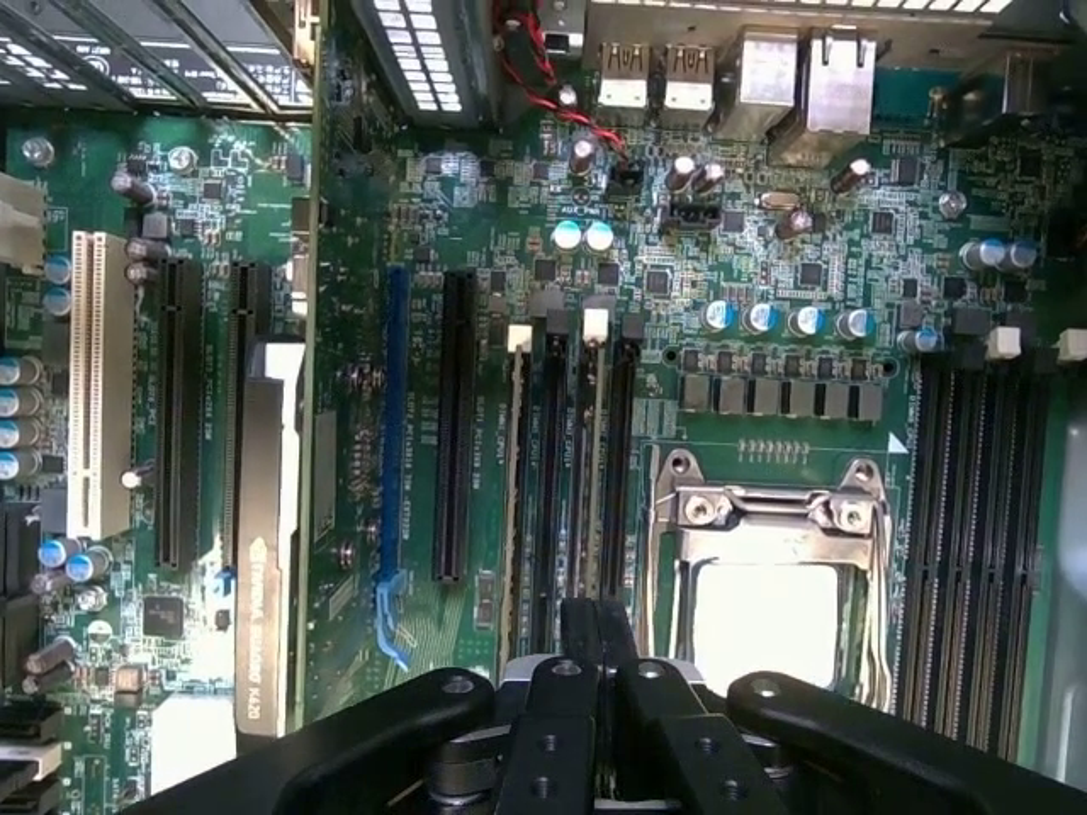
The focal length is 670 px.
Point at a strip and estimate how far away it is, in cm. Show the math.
Pixel: (459, 292)
Edge pixels: (449, 581), (460, 273)
Size in the image = sqrt((460 - 449)^2 + (581 - 273)^2) = 308 px
Real size ≈ 9.1 cm
Depth = focal length * real size / size in the image = 670 * 9.1 / 308 = 19.8 cm
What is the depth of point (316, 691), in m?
0.141
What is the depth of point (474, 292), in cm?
19.4
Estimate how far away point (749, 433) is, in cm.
20.2
